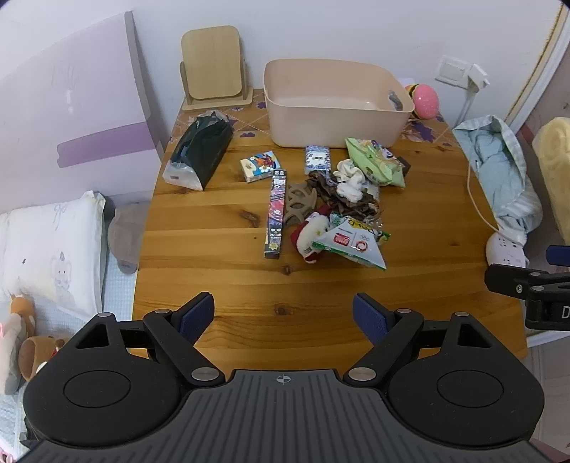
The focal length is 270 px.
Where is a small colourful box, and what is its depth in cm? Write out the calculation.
Pixel: (260, 166)
Edges: (243, 172), (278, 160)
Size in the image = sqrt((278 - 243)**2 + (172 - 160)**2) = 37 px
Real size ~ 6.5 cm
Distance from the camera = focal length * real size / size in the image = 270 * 6.5 / 37 = 47.4 cm
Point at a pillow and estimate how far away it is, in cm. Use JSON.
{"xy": [50, 246], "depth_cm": 61.8}
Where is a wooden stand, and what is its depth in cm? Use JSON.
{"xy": [212, 68], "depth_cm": 49.7}
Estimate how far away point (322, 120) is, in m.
0.43
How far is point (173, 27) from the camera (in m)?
0.41
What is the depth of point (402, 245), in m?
0.40
